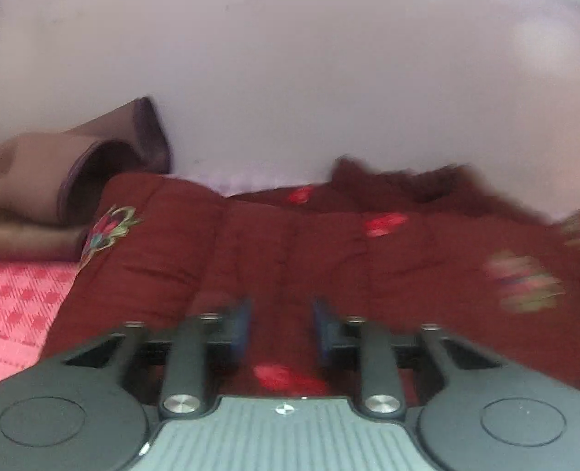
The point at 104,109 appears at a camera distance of 36 centimetres.
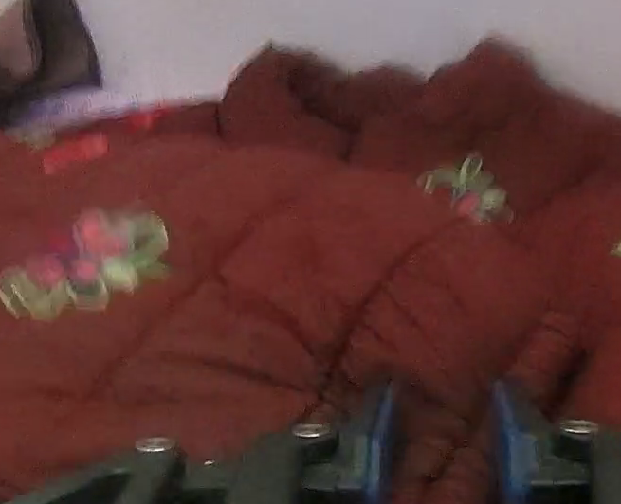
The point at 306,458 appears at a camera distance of 10 centimetres.
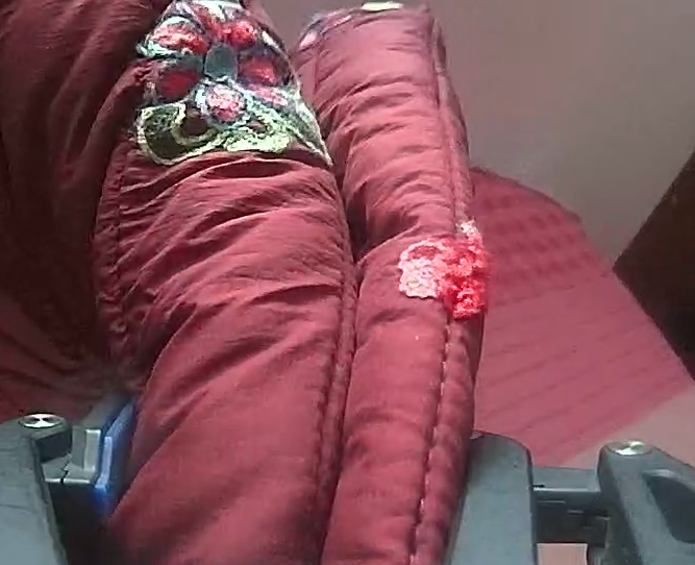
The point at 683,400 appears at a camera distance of 74 centimetres.
